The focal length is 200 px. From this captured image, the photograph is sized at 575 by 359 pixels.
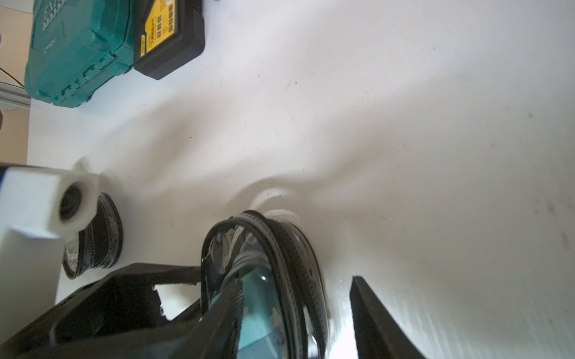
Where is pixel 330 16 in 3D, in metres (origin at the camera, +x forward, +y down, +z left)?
(0.151, -0.111, -0.028)

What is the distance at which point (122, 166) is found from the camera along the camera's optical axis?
267 millimetres

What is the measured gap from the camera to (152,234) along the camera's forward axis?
224 millimetres

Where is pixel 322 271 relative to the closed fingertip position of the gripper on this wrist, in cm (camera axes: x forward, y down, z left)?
(4.2, 1.0, -2.0)

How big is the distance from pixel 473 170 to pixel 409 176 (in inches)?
1.15

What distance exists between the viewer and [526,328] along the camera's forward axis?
3.67 inches

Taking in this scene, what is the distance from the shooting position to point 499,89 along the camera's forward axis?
0.340ft

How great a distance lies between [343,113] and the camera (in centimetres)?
13.9

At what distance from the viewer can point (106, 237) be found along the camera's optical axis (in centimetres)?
23.9

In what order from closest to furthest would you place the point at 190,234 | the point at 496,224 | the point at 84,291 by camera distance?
the point at 496,224 < the point at 84,291 < the point at 190,234

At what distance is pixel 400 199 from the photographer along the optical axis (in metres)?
0.119

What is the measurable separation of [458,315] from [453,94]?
0.361ft

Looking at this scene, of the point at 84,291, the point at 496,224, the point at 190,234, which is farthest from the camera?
the point at 190,234

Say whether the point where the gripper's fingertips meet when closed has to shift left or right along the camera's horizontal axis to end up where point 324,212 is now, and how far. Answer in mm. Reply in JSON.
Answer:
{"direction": "right", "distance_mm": 22}

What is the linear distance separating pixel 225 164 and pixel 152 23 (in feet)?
0.569

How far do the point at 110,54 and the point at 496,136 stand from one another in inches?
14.77

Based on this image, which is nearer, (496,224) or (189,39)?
(496,224)

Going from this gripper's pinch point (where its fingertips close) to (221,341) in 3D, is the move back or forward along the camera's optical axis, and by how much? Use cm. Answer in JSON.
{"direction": "back", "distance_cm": 2.5}

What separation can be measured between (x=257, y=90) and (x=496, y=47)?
15.4cm

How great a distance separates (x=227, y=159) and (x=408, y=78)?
0.148 metres

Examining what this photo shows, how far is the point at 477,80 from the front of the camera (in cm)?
10.8

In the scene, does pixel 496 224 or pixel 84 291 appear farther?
pixel 84 291

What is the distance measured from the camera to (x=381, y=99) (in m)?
0.129

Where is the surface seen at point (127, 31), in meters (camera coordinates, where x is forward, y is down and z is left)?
(0.236, -0.159, 0.195)

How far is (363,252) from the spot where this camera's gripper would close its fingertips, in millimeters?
55

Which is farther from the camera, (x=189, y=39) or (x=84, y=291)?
(x=189, y=39)

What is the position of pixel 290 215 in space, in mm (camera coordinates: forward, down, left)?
(150, 28, 1)
